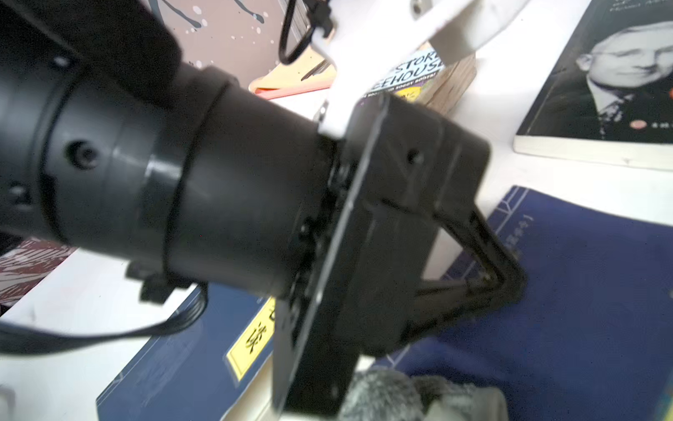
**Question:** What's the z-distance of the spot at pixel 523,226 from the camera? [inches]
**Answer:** 5 inches

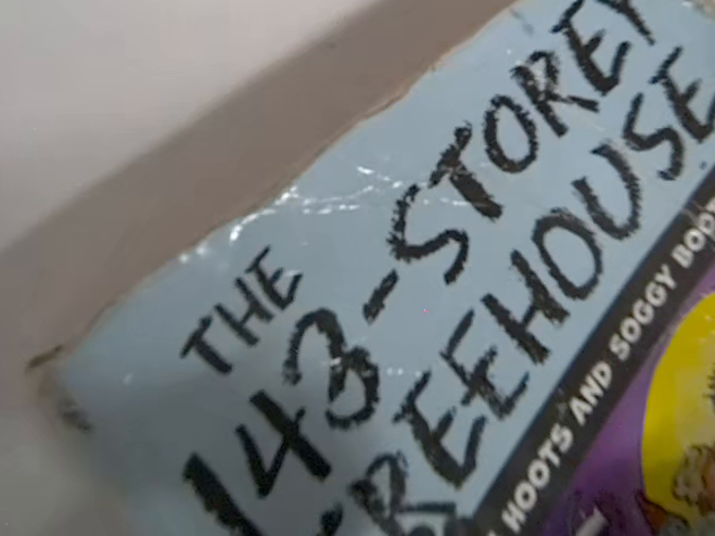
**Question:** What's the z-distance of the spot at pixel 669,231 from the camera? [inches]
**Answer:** 5 inches

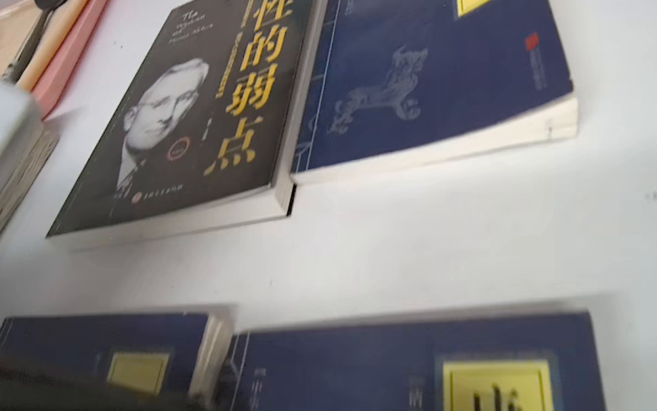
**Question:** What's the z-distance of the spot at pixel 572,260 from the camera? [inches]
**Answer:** 5 inches

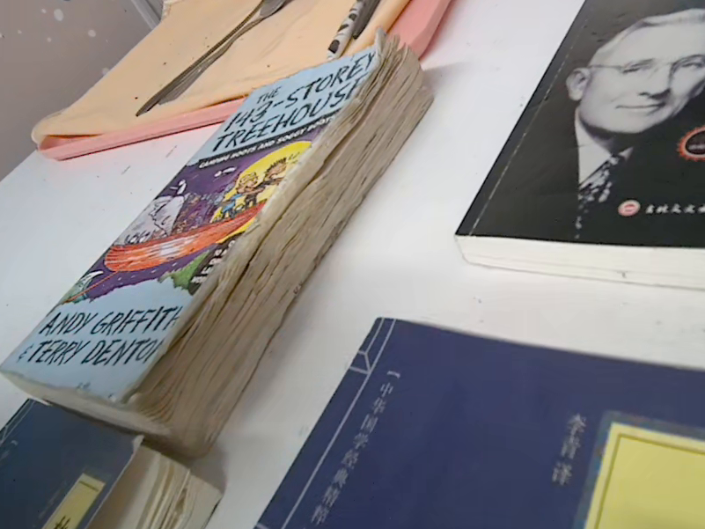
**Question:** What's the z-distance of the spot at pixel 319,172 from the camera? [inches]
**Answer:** 9 inches

